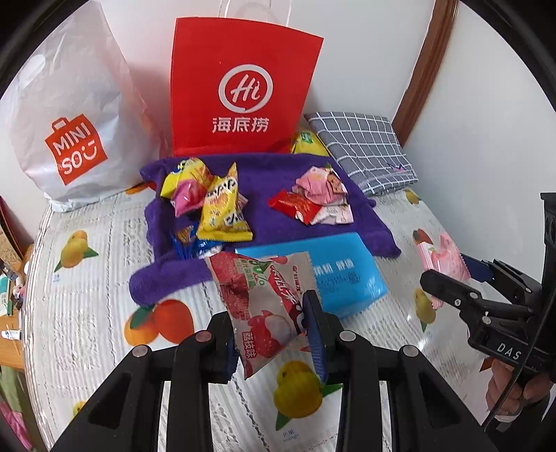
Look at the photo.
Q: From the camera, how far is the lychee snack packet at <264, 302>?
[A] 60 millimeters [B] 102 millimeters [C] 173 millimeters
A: B
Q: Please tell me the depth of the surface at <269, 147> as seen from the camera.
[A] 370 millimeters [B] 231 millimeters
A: A
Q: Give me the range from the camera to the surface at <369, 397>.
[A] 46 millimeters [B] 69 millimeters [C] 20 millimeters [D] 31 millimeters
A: A
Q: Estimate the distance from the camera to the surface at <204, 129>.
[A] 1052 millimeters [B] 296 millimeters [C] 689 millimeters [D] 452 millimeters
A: B
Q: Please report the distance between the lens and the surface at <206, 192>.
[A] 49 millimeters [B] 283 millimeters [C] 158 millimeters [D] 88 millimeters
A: B
